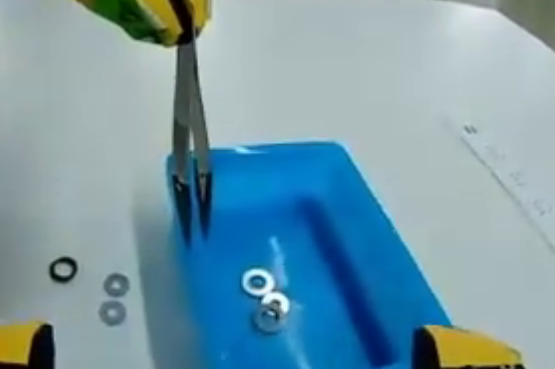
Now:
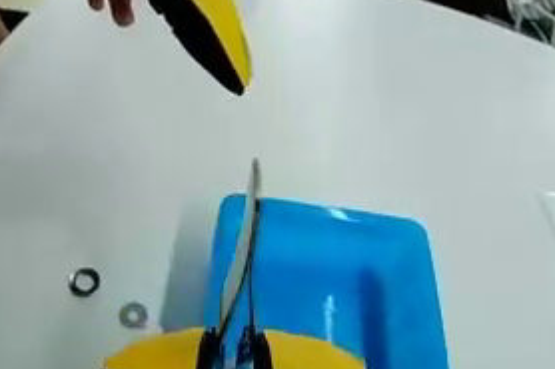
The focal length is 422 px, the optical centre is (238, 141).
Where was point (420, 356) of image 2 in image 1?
[376, 242]
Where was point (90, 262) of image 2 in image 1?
[64, 251]
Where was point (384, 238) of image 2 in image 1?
[309, 165]
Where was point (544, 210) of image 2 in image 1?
[447, 124]
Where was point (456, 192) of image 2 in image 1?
[362, 125]
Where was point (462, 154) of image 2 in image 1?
[359, 95]
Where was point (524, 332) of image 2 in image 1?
[462, 219]
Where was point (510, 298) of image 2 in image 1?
[439, 195]
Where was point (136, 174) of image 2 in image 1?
[80, 170]
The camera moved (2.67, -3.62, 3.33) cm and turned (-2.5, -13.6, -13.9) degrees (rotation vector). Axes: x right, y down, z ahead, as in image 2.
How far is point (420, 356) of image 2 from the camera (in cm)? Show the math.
Match in image 1: (376, 242)
Lens distortion: too large to triangulate
Estimated depth ~ 18.6 cm
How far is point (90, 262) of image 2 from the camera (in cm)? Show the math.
Match in image 1: (64, 251)
Lens distortion: too large to triangulate
Estimated depth ~ 23.8 cm
